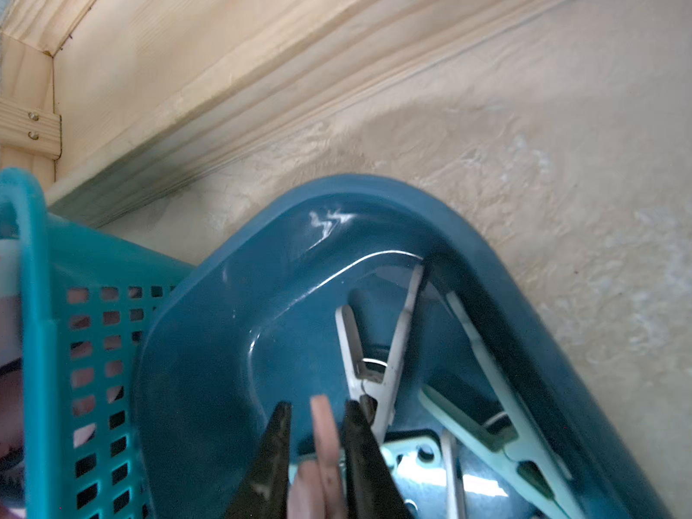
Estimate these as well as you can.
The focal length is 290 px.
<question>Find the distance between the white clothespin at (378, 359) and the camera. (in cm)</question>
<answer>Approximately 14.6 centimeters</answer>
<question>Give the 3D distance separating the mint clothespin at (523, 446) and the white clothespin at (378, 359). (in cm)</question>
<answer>Approximately 6.1 centimeters</answer>
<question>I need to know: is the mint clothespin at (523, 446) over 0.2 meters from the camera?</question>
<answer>No</answer>
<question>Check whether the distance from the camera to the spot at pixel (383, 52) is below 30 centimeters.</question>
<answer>Yes</answer>
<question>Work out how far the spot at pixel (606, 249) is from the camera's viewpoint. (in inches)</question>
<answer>Approximately 4.5 inches</answer>
